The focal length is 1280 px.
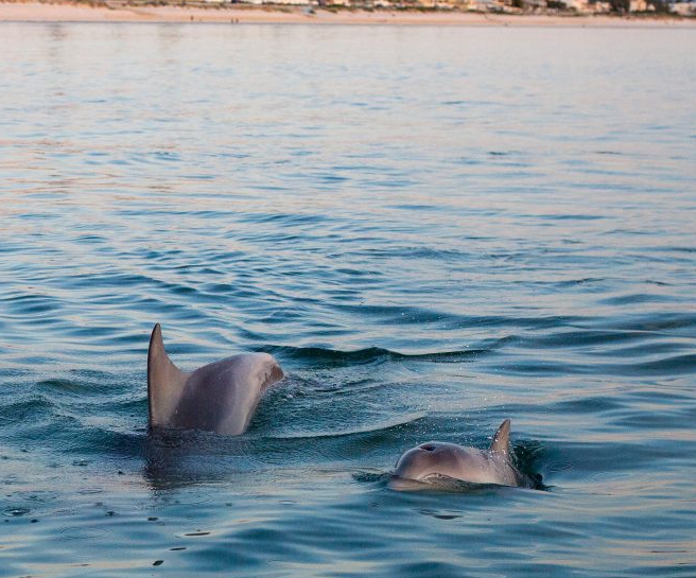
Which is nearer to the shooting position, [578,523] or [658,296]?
[578,523]

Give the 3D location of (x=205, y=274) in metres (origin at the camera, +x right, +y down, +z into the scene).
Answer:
(-1.92, -0.20, 17.10)

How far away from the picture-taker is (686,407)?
37.7 ft

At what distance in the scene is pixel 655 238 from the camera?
19.6 m

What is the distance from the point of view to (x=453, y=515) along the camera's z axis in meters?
8.62

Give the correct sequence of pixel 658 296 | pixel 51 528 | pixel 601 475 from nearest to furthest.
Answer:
1. pixel 51 528
2. pixel 601 475
3. pixel 658 296

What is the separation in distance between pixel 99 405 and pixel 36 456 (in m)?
1.40

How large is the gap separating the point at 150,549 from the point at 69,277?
931 cm

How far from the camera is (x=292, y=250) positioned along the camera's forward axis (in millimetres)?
18820

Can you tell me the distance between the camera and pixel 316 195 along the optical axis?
24151 mm

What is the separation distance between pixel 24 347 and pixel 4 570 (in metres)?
5.79

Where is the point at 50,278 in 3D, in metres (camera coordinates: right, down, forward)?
(-3.90, -0.14, 16.57)

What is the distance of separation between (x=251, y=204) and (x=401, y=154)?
855 cm

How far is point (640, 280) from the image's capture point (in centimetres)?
1671

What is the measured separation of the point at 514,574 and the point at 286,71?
61470 mm

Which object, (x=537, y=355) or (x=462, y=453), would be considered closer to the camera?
(x=462, y=453)

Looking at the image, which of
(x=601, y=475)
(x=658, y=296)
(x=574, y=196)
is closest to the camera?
(x=601, y=475)

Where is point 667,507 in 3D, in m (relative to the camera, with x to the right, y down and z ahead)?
(2.22, 1.52, 9.02)

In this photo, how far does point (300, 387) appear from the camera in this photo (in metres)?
11.6

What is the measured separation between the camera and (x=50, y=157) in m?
29.4

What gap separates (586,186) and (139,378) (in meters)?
15.2

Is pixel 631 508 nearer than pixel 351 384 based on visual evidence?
Yes

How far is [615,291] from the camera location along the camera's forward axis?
1607 centimetres
